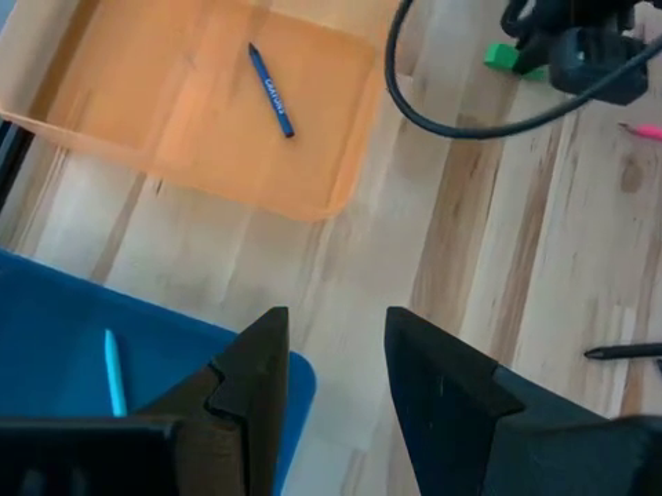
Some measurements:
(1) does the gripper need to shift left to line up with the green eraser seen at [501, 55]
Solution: No.
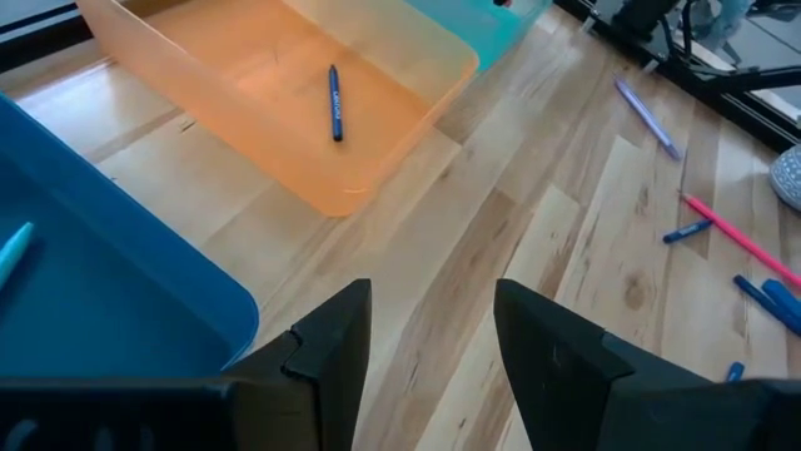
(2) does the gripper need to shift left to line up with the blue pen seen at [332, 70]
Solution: Yes.
